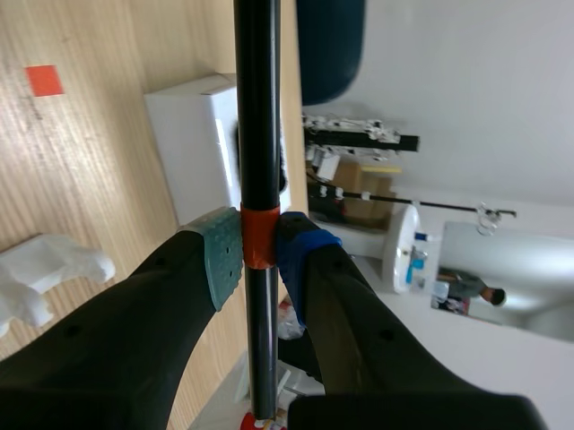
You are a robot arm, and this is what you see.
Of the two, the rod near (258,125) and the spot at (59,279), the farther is the spot at (59,279).
